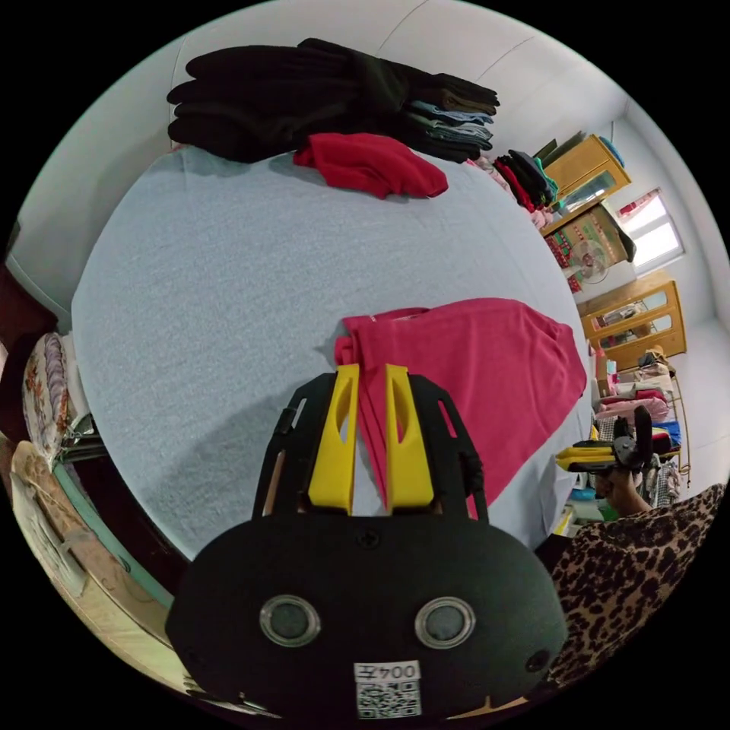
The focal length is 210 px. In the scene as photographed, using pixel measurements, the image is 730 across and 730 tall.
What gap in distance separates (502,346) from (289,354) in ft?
0.965

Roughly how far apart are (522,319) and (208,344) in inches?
17.48

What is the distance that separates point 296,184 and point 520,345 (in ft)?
1.386

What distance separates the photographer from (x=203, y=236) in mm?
162

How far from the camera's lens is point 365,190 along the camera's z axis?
0.831ft

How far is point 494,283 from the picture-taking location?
0.336 m

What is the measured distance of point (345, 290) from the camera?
0.214 m

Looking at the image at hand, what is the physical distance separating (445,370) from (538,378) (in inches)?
9.38

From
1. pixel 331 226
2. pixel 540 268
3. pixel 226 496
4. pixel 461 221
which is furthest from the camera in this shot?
pixel 540 268

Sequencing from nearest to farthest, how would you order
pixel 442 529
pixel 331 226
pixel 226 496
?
pixel 442 529
pixel 226 496
pixel 331 226

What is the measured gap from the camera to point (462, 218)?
13.83 inches

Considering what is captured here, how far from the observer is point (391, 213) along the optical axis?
0.889 feet

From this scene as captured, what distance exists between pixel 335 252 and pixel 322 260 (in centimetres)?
2.1

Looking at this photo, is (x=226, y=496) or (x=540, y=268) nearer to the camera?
(x=226, y=496)

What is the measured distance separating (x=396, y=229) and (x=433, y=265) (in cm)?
7.4

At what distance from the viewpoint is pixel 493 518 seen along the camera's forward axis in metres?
0.231

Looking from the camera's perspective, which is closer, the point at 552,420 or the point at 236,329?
the point at 236,329

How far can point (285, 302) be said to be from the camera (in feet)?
0.617

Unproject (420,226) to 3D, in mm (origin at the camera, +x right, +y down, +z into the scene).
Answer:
(83, -226, 288)

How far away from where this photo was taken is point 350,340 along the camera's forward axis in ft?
0.646

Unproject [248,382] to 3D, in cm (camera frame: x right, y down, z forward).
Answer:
(-10.1, 1.0, 16.6)

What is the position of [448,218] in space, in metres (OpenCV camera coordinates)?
(0.152, -0.285, 0.328)
